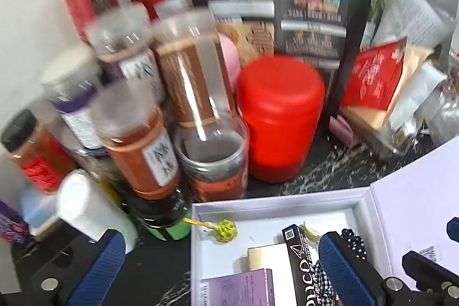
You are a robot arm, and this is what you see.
Counting the white tube near (92, 211) and the red canister near (279, 118), how many lie further right in the image than the red canister near (279, 118): none or one?
Answer: none
Would the black snack pouch near (301, 10) have to move rightward in the picture to reach its centre?
Answer: no
To swap the places of the black snack pouch near (301, 10) and the white tube near (92, 211), which way in the image must the black snack pouch near (301, 10) move, right or left?
Answer: left
If the photo is revealed on screen with an upward wipe, which of the red canister near (279, 118) or the white tube near (92, 211) shows up first?
Answer: the white tube
